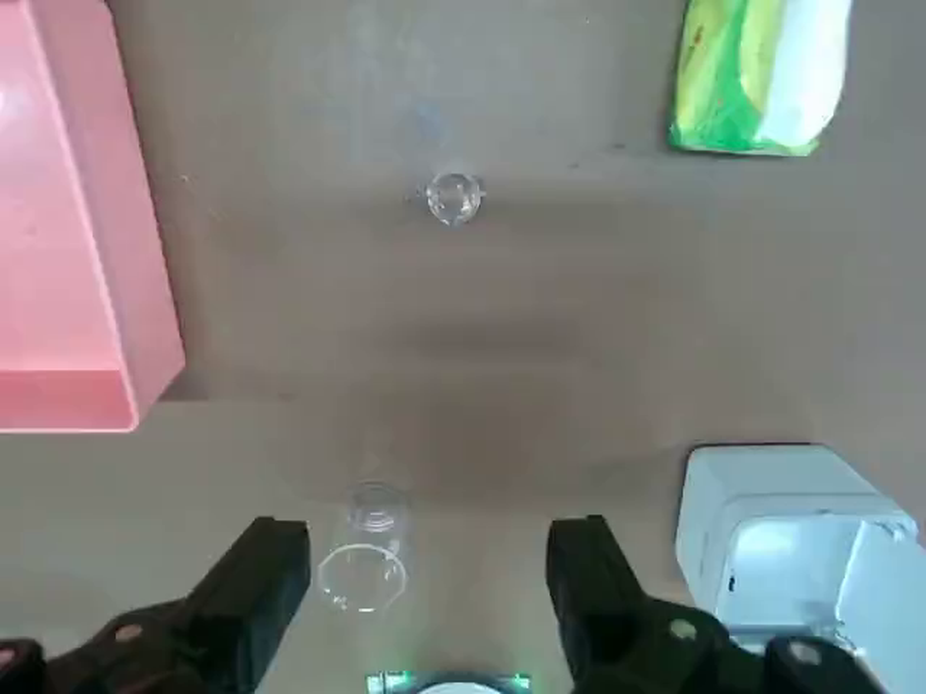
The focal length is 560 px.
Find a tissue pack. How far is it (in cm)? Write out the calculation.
Position in the image: (758, 71)
Endpoints: (676, 69), (843, 80)
Span in pixels = sqrt((843 - 676)^2 + (80 - 69)^2) = 167 px
Real span: about 10.7 cm
Distance = focal length * real span / span in pixels = 560 * 10.7 / 167 = 35.9 cm
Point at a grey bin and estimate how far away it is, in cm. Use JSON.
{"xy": [780, 537], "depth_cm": 52.7}
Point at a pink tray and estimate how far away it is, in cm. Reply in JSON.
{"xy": [65, 219], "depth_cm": 47.1}
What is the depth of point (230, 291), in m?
0.50
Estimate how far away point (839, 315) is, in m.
0.50
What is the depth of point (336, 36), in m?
0.42
